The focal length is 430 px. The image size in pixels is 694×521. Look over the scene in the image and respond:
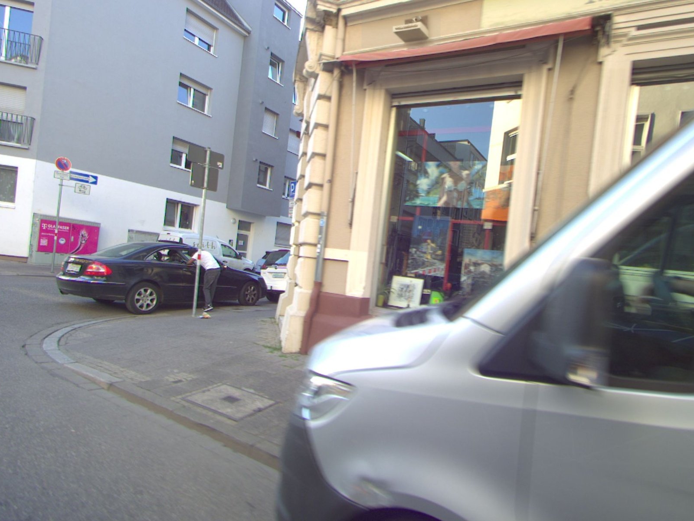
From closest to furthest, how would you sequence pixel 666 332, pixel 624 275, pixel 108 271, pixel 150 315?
1. pixel 666 332
2. pixel 624 275
3. pixel 108 271
4. pixel 150 315

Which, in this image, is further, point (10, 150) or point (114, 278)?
point (10, 150)

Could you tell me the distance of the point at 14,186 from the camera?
15.2m

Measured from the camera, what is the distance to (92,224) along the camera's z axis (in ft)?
53.4

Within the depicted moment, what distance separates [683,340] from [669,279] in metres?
0.16

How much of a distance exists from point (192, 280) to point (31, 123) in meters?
10.4

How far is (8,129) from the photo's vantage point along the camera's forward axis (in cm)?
1495

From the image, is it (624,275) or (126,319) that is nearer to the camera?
(624,275)

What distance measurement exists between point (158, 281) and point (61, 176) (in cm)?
787

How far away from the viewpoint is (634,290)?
1.09 meters

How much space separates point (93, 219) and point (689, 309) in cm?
1888

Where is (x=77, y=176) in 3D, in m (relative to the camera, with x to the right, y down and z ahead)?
(-8.68, -2.58, 14.31)

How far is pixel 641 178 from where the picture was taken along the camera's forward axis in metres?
0.99

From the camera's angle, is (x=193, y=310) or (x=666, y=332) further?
(x=193, y=310)

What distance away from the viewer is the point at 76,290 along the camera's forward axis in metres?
8.06

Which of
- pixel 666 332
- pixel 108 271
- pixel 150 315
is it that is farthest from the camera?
pixel 150 315

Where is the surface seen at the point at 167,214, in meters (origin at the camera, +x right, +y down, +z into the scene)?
(-8.04, -1.94, 19.64)

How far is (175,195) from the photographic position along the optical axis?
1951 centimetres

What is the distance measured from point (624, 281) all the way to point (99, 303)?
33.8ft

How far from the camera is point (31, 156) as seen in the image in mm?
15029

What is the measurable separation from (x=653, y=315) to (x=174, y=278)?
9.10 meters

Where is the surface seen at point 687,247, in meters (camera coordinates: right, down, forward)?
(0.86, -0.03, 1.04)

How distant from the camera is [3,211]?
14.9m
